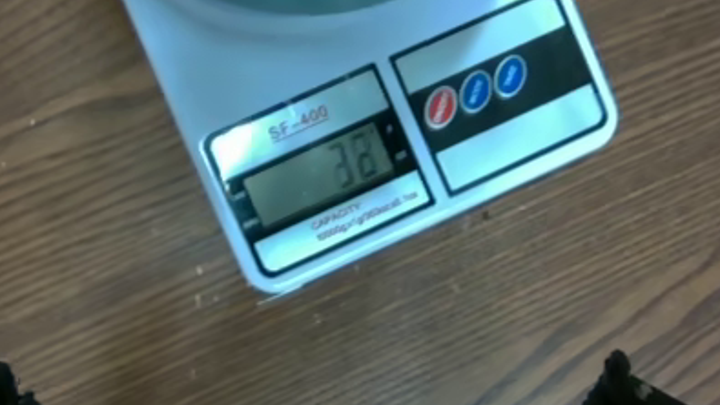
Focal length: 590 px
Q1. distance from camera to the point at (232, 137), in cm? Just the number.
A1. 20.7

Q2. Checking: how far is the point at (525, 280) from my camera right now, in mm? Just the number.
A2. 236

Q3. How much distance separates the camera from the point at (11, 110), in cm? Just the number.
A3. 21.8

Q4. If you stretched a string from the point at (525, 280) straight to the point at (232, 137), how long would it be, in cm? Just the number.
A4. 12.5

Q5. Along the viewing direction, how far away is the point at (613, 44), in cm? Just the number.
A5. 24.7

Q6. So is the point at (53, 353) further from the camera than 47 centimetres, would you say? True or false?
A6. False

